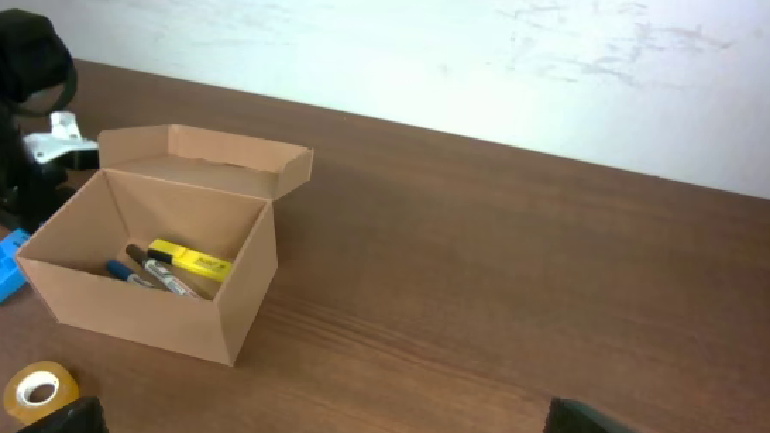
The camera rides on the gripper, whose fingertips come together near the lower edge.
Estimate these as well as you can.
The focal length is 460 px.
**How far do I need to slide sideways to line up with the tape roll? No need to be exact. Spell it out.**
Left by twenty-six centimetres

**how far in front of the tool tip is the tape roll, along the approach
No need to be exact. Spell it out.**
Twenty-five centimetres

